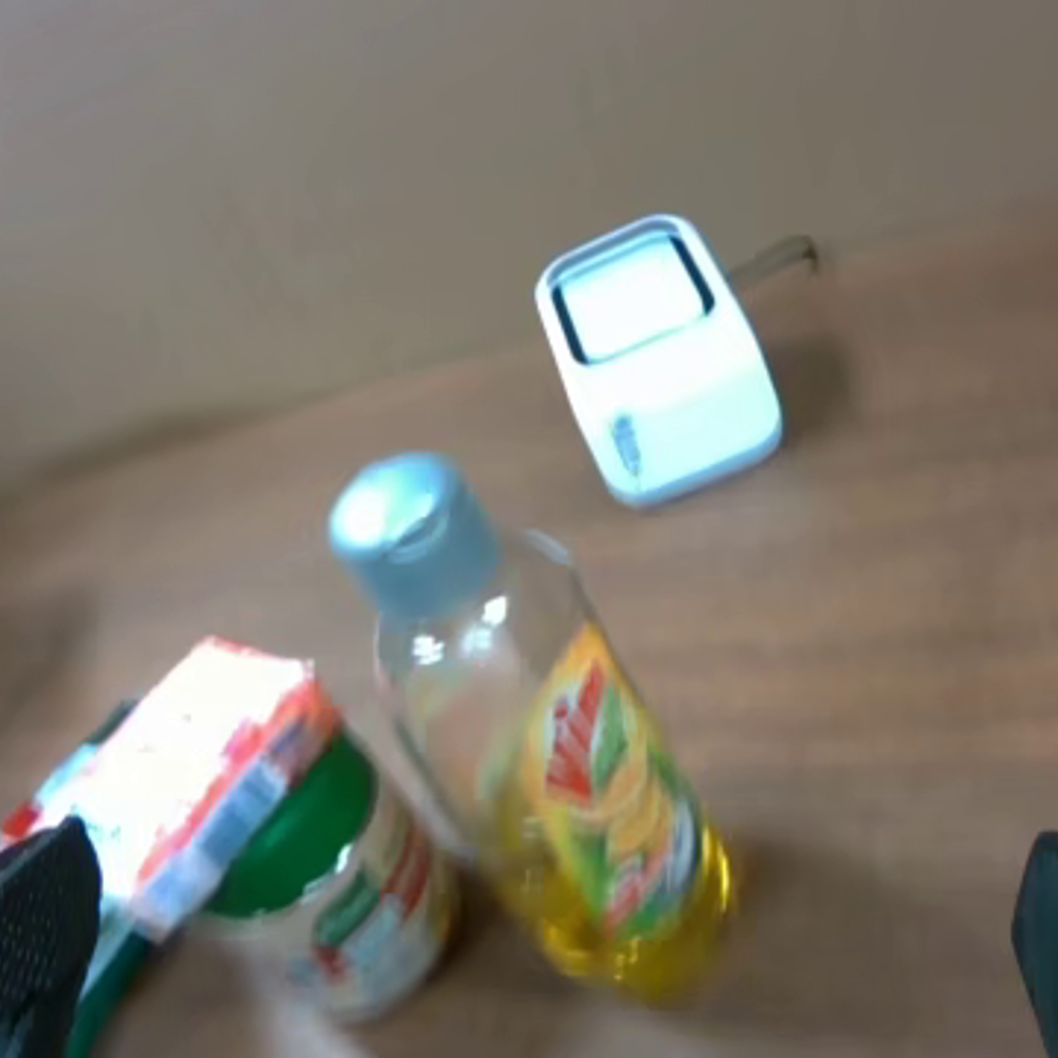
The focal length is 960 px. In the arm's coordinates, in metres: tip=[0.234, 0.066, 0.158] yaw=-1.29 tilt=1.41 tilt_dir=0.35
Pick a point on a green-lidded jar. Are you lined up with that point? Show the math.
Green-lidded jar: pixel (336, 897)
Spot straight below the gripper: below the image
Gap right in the image ~ -0.119 m
Gap up in the image ~ 0.103 m
Image right, in the arm's axes = (cos(yaw), sin(yaw)) = (cos(-1.29), sin(-1.29)) = (0.277, -0.961)
Image up, in the arm's axes = (-sin(yaw), cos(yaw)) = (0.961, 0.277)
Move = gap right * image right + gap up * image up = -0.119 * (0.277, -0.961) + 0.103 * (0.961, 0.277) = (0.066, 0.143) m
New position = tip + move = (0.234, 0.066) + (0.066, 0.143) = (0.300, 0.209) m
Distance to move = sqrt(0.066**2 + 0.143**2) = 0.157 m
Lined up (within 0.02 m)? 0.157 >= 0.02, so no
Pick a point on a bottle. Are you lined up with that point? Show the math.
Bottle: pixel (524, 721)
Spot straight below the gripper: below the image
Gap right in the image ~ -0.037 m
Gap up in the image ~ 0.093 m
Image right, in the arm's axes = (cos(yaw), sin(yaw)) = (cos(-1.29), sin(-1.29)) = (0.277, -0.961)
Image up, in the arm's axes = (-sin(yaw), cos(yaw)) = (0.961, 0.277)
Move = gap right * image right + gap up * image up = -0.037 * (0.277, -0.961) + 0.093 * (0.961, 0.277) = (0.079, 0.061) m
New position = tip + move = (0.234, 0.066) + (0.079, 0.061) = (0.313, 0.127) m
Distance to move = sqrt(0.079**2 + 0.061**2) = 0.100 m
Lined up (within 0.02 m)? 0.100 >= 0.02, so no
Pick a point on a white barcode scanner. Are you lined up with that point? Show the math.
White barcode scanner: pixel (662, 365)
Spot straight below the gripper: below the image
Gap right in the image ~ 0.001 m
Gap up in the image ~ 0.342 m
Image right, in the arm's axes = (cos(yaw), sin(yaw)) = (cos(-1.29), sin(-1.29)) = (0.277, -0.961)
Image up, in the arm's axes = (-sin(yaw), cos(yaw)) = (0.961, 0.277)
Move = gap right * image right + gap up * image up = 0.001 * (0.277, -0.961) + 0.342 * (0.961, 0.277) = (0.329, 0.094) m
New position = tip + move = (0.234, 0.066) + (0.329, 0.094) = (0.563, 0.160) m
Distance to move = sqrt(0.329**2 + 0.094**2) = 0.342 m
Lined up (within 0.02 m)? 0.342 >= 0.02, so no
